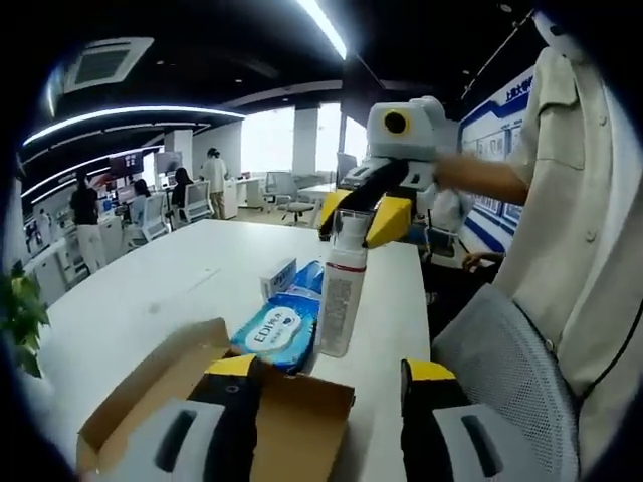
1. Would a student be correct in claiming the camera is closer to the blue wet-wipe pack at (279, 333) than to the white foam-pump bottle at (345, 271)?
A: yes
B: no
B
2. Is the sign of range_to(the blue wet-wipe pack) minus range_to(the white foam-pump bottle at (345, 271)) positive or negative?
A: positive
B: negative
A
